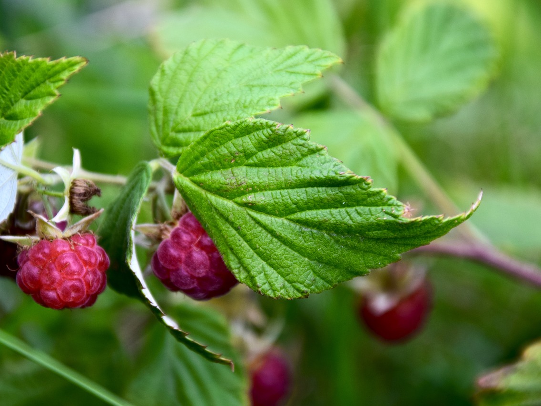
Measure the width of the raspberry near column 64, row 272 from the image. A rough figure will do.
roughly 16 millimetres
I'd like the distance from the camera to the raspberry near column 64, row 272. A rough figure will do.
The depth is 143 millimetres.
